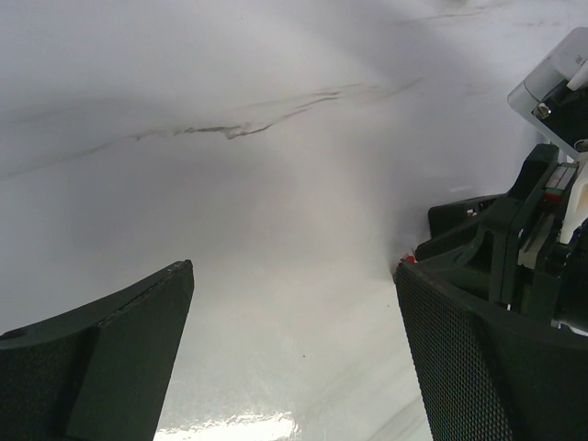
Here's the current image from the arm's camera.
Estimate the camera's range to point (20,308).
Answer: Point (20,308) sits about 0.150 metres away.
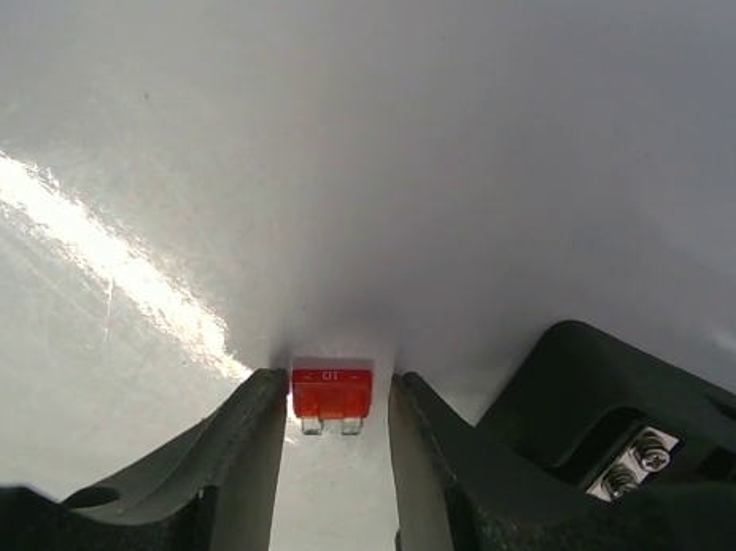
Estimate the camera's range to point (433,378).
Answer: Point (433,378) sits about 0.151 metres away.
